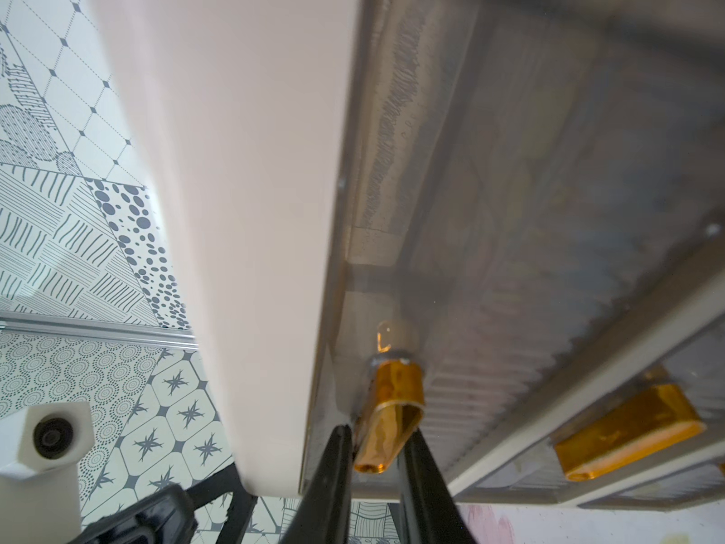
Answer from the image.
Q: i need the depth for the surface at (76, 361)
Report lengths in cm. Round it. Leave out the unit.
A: 68
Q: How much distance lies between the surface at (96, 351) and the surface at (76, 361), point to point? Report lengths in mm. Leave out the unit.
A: 35
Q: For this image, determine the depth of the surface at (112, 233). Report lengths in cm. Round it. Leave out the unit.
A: 53
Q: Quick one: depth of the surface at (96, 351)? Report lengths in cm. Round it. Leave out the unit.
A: 69
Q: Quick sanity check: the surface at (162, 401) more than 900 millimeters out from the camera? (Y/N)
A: N
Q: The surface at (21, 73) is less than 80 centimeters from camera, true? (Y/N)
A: Y
